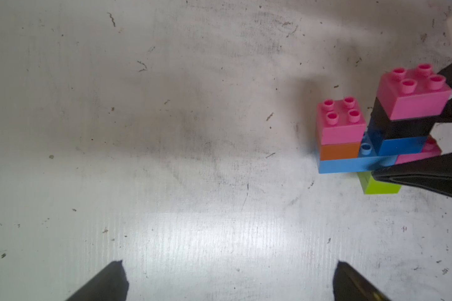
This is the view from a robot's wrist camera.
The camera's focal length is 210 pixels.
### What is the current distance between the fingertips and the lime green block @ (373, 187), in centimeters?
20.5 centimeters

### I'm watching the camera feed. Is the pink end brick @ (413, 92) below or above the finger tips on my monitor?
above

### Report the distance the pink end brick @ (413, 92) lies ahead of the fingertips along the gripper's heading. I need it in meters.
0.100 meters

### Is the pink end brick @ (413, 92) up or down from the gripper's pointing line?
up

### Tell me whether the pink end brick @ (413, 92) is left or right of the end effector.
right

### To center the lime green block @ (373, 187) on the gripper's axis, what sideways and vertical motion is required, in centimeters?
right: 15.6 centimeters; down: 4.4 centimeters

